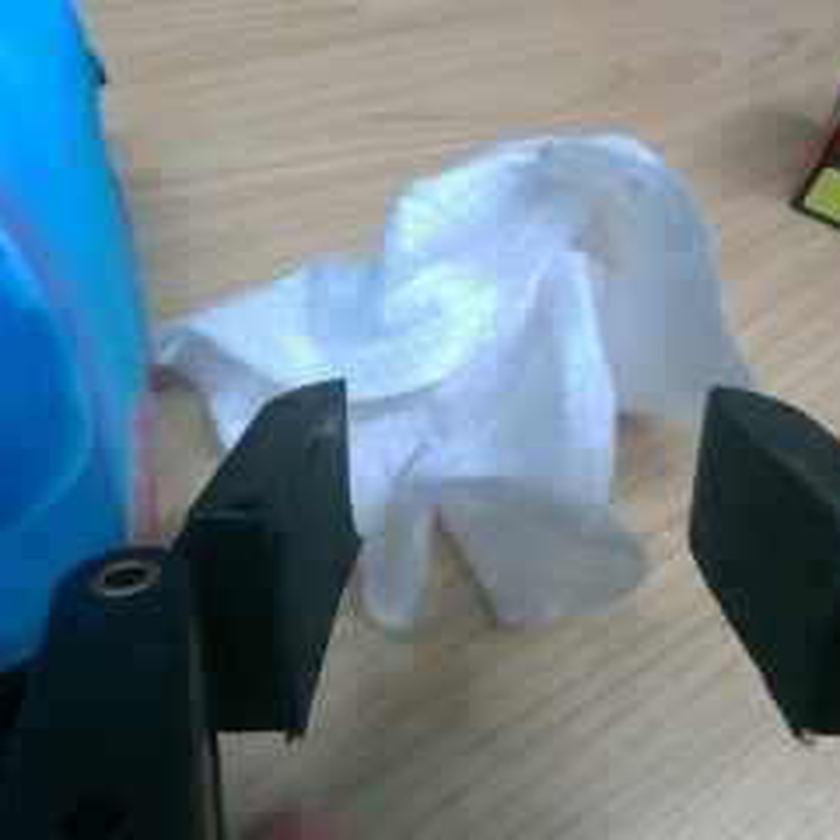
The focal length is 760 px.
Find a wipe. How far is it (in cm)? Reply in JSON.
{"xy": [523, 323], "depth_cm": 14.6}
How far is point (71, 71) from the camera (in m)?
0.126
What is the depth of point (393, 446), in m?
0.152
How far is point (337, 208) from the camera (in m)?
0.200
